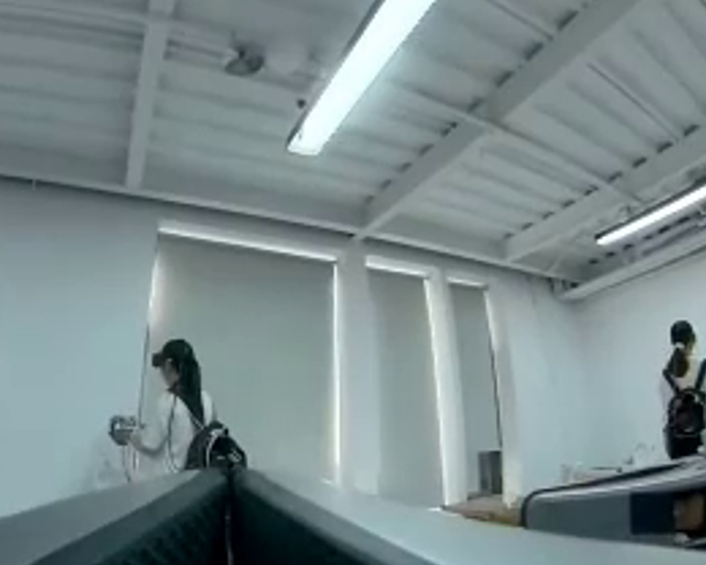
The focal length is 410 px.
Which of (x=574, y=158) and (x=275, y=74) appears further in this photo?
(x=574, y=158)

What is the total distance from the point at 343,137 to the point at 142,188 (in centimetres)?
153.8

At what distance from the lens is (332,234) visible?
12.812 ft

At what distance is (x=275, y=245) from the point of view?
3.552 meters

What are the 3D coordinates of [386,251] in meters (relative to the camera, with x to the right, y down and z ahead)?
(0.338, -0.306, 4.153)

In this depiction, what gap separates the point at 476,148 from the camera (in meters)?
2.762

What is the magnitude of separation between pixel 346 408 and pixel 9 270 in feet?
9.426

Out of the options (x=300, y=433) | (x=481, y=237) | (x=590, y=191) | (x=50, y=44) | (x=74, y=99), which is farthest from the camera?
(x=481, y=237)

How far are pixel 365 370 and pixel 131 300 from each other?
204.9cm

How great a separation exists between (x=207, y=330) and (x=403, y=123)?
209.3 centimetres

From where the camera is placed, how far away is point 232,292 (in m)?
3.251

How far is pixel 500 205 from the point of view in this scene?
153.58 inches

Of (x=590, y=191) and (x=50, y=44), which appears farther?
(x=590, y=191)

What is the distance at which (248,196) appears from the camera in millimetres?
3205

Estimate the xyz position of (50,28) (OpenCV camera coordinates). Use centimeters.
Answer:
(-150.6, -138.0, 154.7)

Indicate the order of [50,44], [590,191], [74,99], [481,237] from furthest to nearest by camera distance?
1. [481,237]
2. [590,191]
3. [74,99]
4. [50,44]

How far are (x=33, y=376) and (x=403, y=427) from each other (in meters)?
3.061

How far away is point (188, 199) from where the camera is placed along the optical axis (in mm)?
2944

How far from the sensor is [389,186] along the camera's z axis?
345.0cm

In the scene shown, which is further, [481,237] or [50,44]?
[481,237]

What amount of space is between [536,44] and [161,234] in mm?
2928

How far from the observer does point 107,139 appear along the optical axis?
2.444 metres

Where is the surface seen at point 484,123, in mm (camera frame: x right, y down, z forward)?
(813, -928, 2431)
